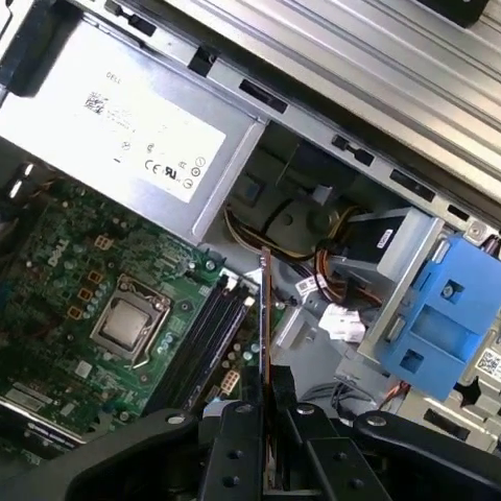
I need the length of the blue drive bracket located at (x=457, y=294). Round it. -> Roughly 3 inches
Tell me the width of the blue drive bracket located at (x=457, y=294) in the real world. Round it. -> Roughly 2 inches
